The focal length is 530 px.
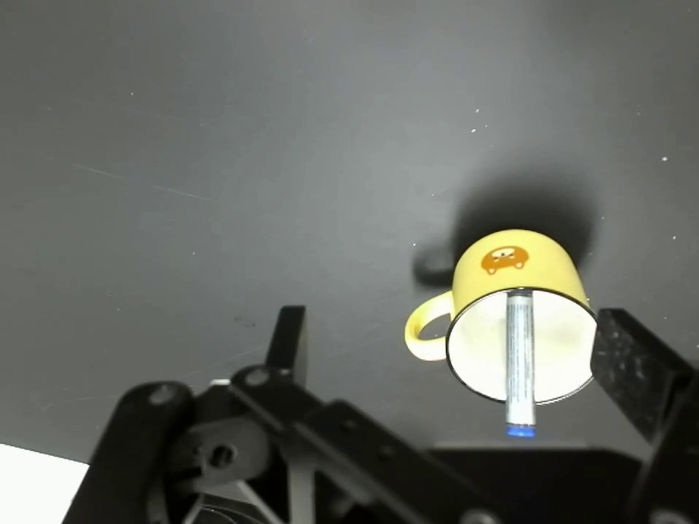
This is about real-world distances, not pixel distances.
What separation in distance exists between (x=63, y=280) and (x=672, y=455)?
50.9cm

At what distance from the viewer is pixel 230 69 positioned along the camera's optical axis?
14.02 inches

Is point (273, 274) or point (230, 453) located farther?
point (273, 274)

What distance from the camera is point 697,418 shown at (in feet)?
0.307

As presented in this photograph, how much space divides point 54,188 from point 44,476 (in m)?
0.491

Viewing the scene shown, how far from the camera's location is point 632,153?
0.341 m

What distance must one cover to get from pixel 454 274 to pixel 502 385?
0.301ft

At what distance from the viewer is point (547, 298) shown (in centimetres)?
31.2

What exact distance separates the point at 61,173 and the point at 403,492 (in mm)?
433

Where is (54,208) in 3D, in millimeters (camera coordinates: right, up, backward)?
(-244, 44, -444)

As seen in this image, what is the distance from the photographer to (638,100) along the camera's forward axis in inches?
12.74

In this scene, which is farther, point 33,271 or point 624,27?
point 33,271

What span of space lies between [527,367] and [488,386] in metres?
0.031

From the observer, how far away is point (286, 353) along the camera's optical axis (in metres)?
0.128

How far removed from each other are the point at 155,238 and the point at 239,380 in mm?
360

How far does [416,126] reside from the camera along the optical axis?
35.5cm

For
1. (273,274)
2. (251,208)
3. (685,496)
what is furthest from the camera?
(273,274)

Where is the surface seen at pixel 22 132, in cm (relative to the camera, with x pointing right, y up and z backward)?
(-24.9, 9.9, -41.0)

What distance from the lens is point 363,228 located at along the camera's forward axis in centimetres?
40.4

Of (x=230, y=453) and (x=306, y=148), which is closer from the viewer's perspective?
(x=230, y=453)

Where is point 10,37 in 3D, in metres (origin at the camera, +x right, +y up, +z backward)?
(-0.233, 0.155, -0.371)

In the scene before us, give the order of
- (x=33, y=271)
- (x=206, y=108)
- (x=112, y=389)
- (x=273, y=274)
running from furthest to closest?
(x=112, y=389), (x=33, y=271), (x=273, y=274), (x=206, y=108)

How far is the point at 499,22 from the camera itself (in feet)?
1.028
